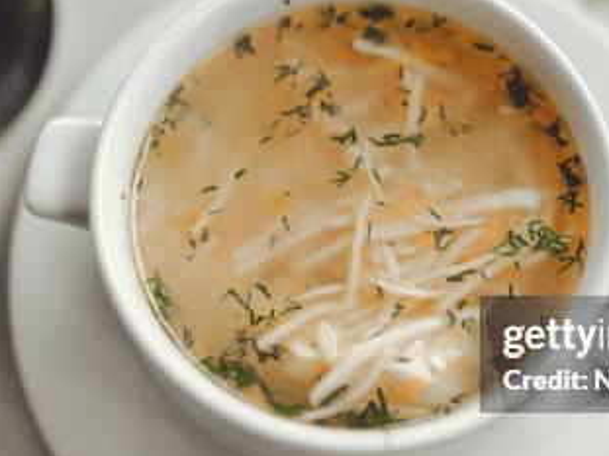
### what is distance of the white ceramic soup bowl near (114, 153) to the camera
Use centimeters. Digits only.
32.9

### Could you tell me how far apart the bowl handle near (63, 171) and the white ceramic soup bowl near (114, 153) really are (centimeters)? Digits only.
1.1

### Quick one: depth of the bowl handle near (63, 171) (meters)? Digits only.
0.327

